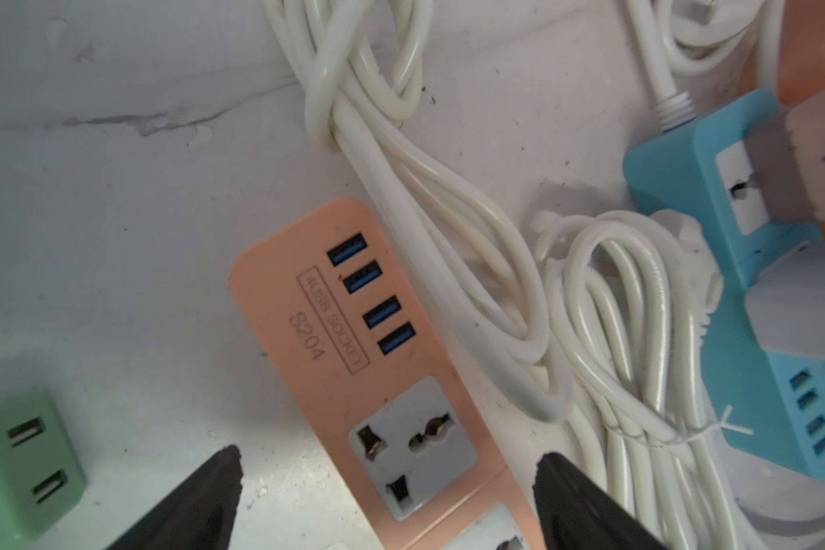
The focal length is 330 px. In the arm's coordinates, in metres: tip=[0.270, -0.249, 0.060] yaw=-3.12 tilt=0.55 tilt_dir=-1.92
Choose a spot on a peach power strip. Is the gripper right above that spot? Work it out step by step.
Peach power strip: at (317, 312)
Where the gripper would land: (386, 454)
Error right in the picture ≈ -0.022 m
Error up in the picture ≈ 0.042 m
Picture right, in the arm's axes = (cos(yaw), sin(yaw)) = (cos(-3.12), sin(-3.12)) = (-1.000, -0.022)
Picture up, in the arm's axes = (-sin(yaw), cos(yaw)) = (0.022, -1.000)
Move = error right × picture right + error up × picture up = -0.022 × (-1.000, -0.022) + 0.042 × (0.022, -1.000) = (0.023, -0.042) m
Goal = tip + move = (0.270, -0.249) + (0.023, -0.042) = (0.293, -0.291) m
Distance to move = √(0.023² + (-0.042)²) = 0.048 m
Lined up (within 0.02 m)? 0.048 ≥ 0.02, so no
